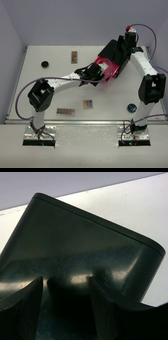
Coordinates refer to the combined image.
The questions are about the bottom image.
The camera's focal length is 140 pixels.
Query: What lateral correction lines the TCP up with the black box at (76,240)?
Result: 1.3 cm to the right.
Query: From the tips of the fingers, how far forward along the approach axis is the black box at (76,240)?
Result: 4.3 cm.
